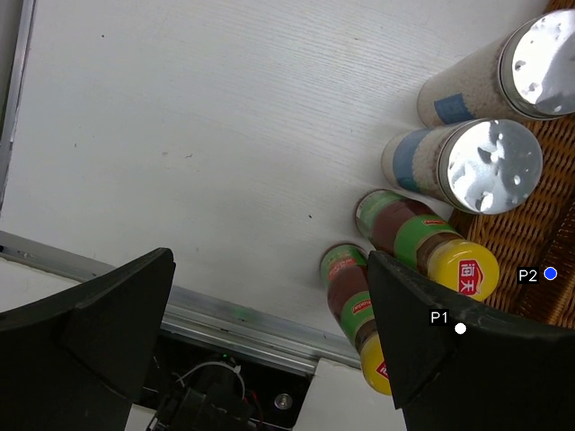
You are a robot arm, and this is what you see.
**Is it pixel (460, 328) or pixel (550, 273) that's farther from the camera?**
Pixel (550, 273)

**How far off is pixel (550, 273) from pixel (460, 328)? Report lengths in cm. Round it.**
35cm

